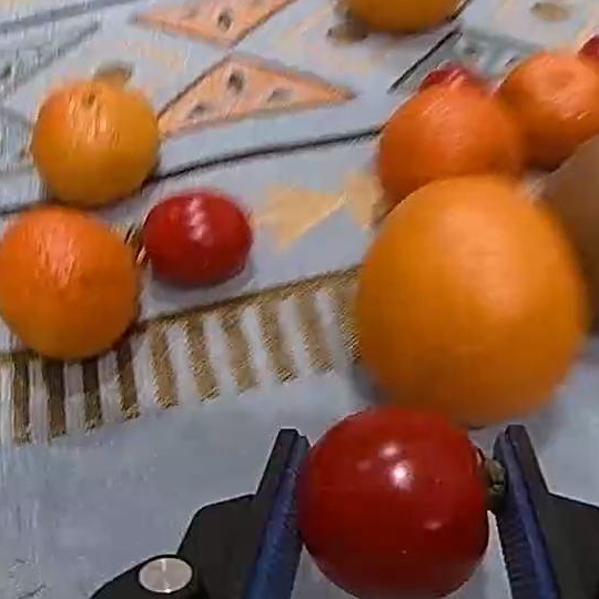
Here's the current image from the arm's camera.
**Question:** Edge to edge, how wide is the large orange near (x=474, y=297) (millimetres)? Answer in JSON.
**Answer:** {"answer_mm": 51}

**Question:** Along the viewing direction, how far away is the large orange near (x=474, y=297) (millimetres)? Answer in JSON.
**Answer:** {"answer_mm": 139}

